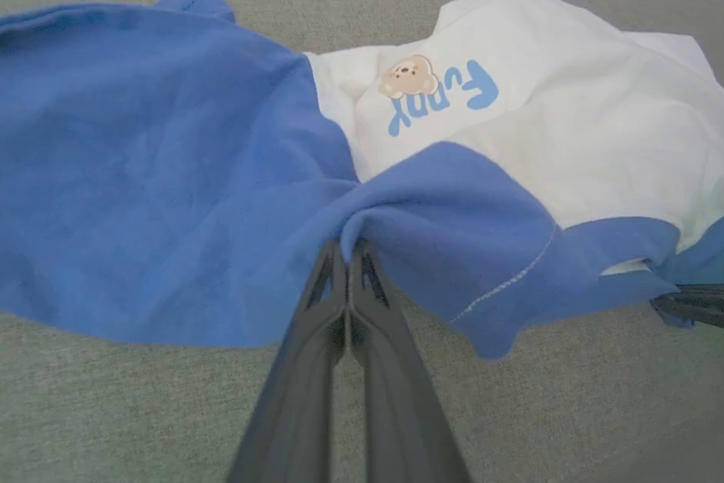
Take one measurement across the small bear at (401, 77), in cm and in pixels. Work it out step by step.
Physical size ≈ 2.5 cm
Opposite edges: (381, 81), (432, 72)
Apparent size = sqrt((432 - 381)^2 + (81 - 72)^2) = 52 px
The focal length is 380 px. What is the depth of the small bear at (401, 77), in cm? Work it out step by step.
Distance = focal length * physical size / apparent size = 380 * 2.5 / 52 = 18.3 cm
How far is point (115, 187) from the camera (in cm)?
15.1
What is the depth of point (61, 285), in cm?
13.8
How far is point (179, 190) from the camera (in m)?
0.156
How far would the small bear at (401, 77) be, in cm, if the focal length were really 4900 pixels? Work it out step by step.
Distance = focal length * physical size / apparent size = 4900 * 2.5 / 52 = 235.6 cm
